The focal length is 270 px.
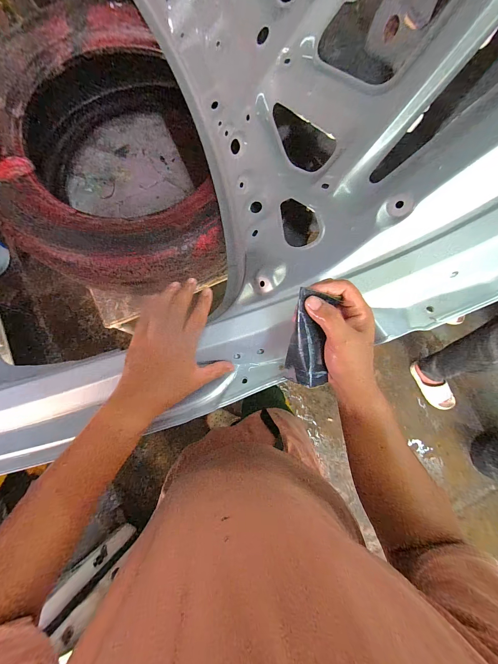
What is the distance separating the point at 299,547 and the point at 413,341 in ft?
5.16

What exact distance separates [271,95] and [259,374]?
0.46 m

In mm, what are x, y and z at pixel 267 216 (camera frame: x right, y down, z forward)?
(30, -184, 423)

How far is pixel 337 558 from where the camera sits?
0.803ft

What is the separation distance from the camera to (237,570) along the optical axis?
0.826ft

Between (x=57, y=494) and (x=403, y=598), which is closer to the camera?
(x=403, y=598)

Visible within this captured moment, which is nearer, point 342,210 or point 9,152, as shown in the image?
point 342,210

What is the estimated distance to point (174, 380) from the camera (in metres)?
0.33

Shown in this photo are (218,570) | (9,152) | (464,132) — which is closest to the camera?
(218,570)

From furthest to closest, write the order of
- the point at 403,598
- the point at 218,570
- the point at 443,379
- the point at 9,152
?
the point at 443,379, the point at 9,152, the point at 218,570, the point at 403,598

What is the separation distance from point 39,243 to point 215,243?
1.107 ft

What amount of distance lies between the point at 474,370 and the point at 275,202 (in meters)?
1.28

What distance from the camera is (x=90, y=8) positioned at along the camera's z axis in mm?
602

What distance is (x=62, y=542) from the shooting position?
0.899 feet

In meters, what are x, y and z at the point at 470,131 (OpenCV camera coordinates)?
(0.239, -0.216, 0.287)

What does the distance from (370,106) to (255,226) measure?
210 mm

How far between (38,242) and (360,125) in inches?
23.11

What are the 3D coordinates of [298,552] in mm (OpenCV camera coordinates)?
(47, 212, 256)

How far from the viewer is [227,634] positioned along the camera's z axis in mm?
207

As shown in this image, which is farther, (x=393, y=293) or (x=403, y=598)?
(x=393, y=293)

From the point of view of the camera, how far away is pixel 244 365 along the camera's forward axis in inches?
15.41

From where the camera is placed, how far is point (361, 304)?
284 mm

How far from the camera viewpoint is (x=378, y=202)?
0.33m
